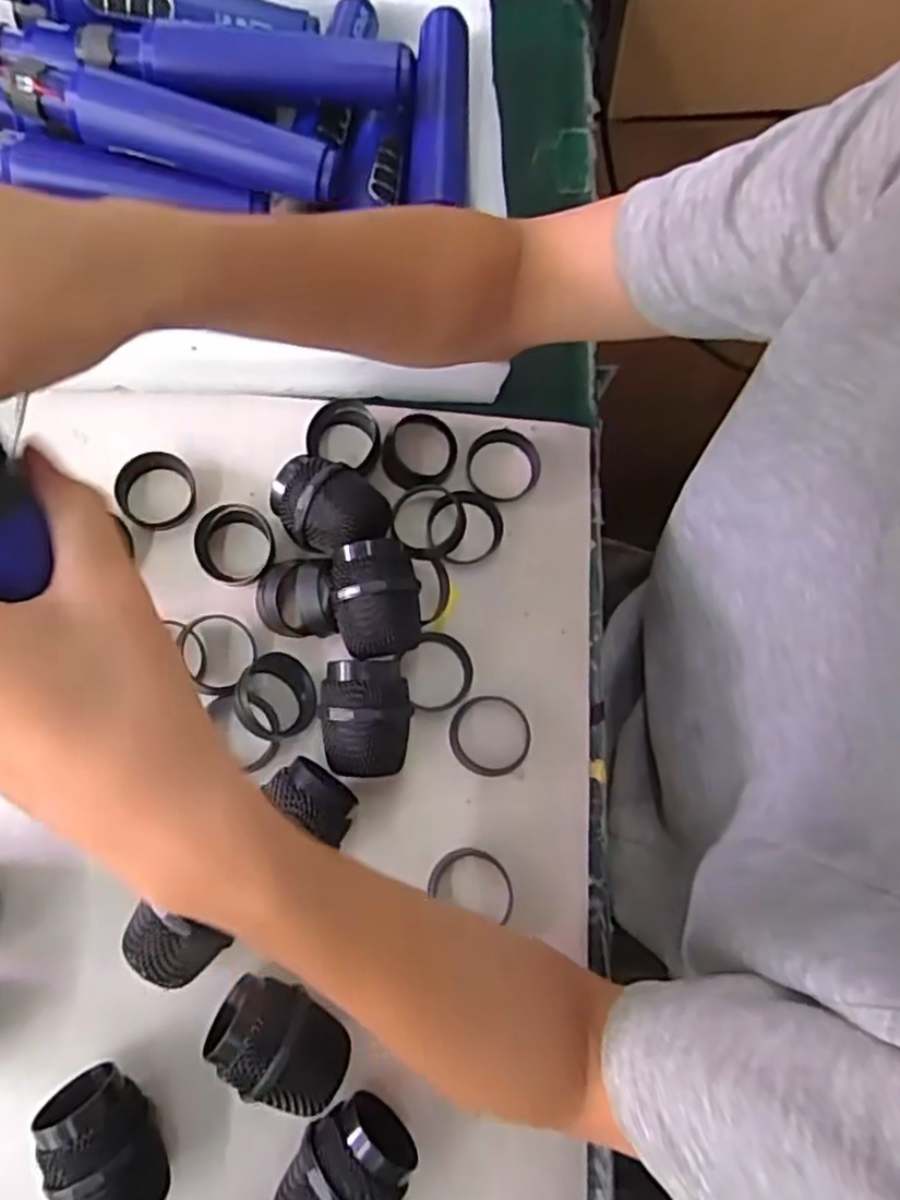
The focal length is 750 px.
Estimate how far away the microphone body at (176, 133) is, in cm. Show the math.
Edges: (14, 84), (334, 175)
Real size ≈ 18.6 cm
Size in pixels = √((334 − 14)² + (175 − 84)²) = 333 px
Distance from the camera = focal length × real size / size in pixels = 750 × 18.6 / 333 = 41.9 cm
